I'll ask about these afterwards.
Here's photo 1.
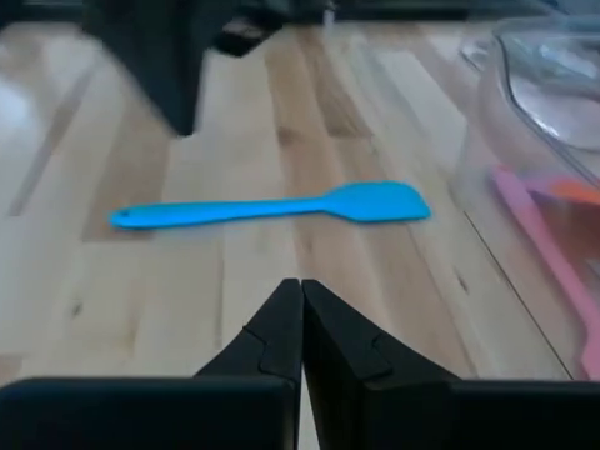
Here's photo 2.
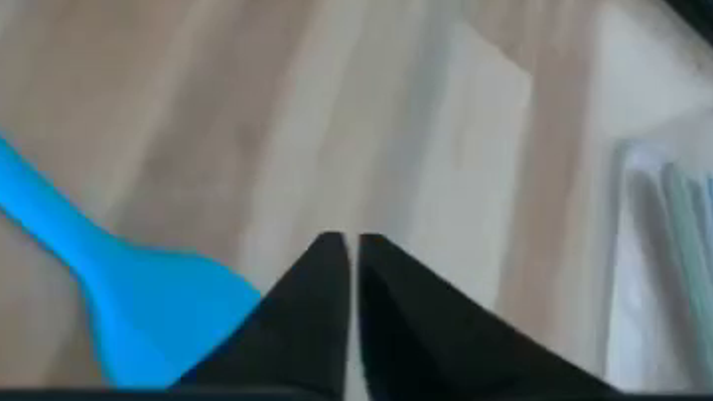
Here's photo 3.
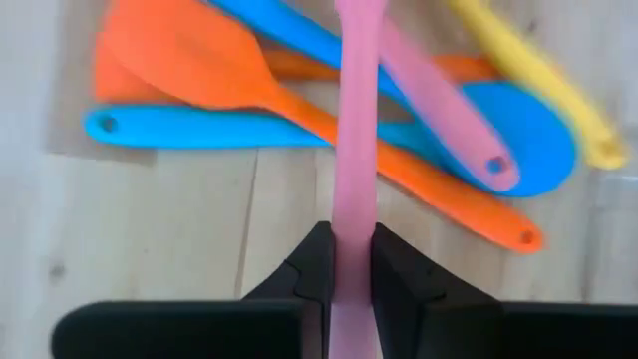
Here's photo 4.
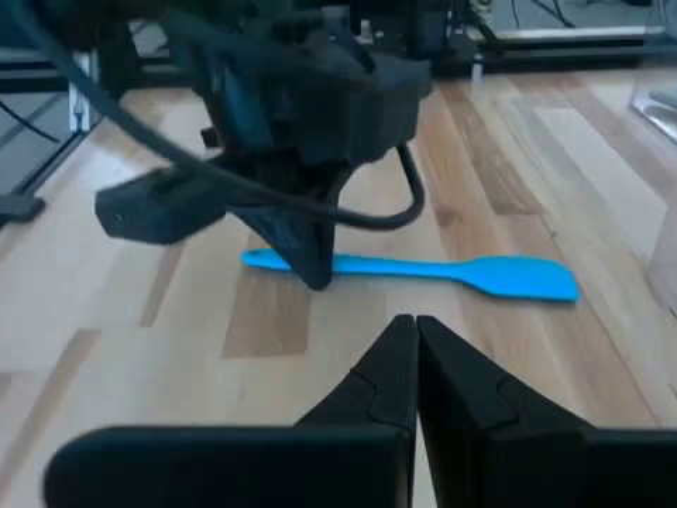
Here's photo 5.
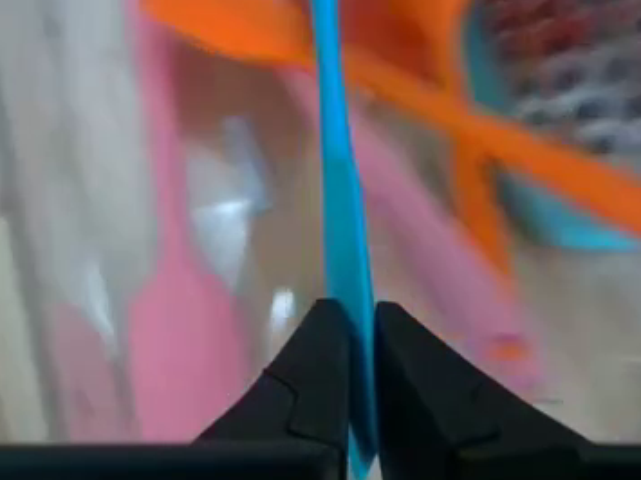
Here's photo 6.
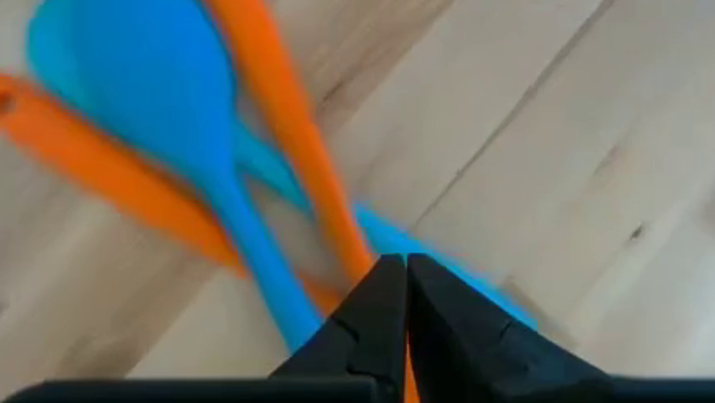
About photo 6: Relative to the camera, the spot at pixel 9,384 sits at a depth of 0.170 meters.
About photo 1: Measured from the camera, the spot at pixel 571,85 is 0.305 meters away.
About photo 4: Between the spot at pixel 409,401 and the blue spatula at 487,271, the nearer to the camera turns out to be the spot at pixel 409,401.
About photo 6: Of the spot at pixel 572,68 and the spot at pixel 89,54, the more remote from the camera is the spot at pixel 572,68.
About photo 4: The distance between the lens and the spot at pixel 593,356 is 0.231 meters.
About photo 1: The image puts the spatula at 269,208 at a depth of 0.272 meters.
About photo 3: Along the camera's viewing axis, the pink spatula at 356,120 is 0.098 meters out.
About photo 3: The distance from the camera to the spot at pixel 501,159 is 0.125 meters.
